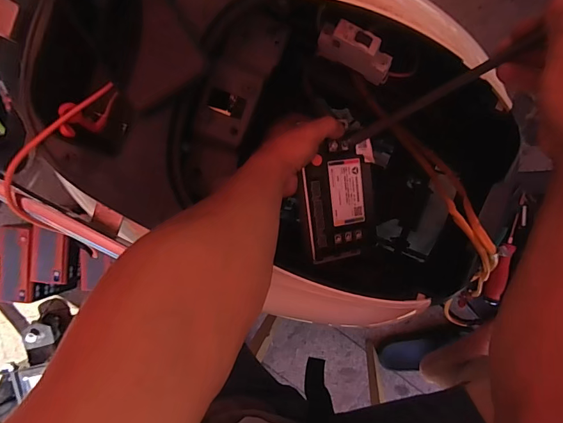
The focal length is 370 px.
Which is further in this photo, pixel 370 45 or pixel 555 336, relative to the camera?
pixel 370 45

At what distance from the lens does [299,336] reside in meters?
1.017

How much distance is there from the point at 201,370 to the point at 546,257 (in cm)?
23.9

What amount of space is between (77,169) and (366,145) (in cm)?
29.0

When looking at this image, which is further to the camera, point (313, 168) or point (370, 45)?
point (313, 168)

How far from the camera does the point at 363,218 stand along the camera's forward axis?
1.447 ft

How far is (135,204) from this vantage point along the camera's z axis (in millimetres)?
343

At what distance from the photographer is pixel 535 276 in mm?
250

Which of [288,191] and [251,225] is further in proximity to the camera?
[288,191]

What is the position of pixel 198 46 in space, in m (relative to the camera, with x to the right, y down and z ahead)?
(-0.068, -0.139, 0.335)

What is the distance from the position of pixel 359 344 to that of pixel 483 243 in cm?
66.9

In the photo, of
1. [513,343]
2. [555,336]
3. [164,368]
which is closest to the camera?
[164,368]

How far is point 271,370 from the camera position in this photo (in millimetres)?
1015

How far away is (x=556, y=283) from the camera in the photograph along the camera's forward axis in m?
0.234

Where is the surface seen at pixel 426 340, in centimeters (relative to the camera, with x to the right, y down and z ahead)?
(38.1, 33.8, 92.7)

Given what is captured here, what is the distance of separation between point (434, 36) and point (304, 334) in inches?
33.37

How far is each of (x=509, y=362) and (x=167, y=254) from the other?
0.821ft

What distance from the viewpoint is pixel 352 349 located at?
38.97 inches

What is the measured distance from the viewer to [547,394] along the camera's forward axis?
22.9 centimetres

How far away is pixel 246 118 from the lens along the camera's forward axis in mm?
356

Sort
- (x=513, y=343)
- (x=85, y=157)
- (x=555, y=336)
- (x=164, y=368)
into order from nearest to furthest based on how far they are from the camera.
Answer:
1. (x=164, y=368)
2. (x=555, y=336)
3. (x=513, y=343)
4. (x=85, y=157)

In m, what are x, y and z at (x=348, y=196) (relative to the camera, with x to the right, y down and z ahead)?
(0.080, -0.017, 0.434)

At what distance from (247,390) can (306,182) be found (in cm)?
28.3
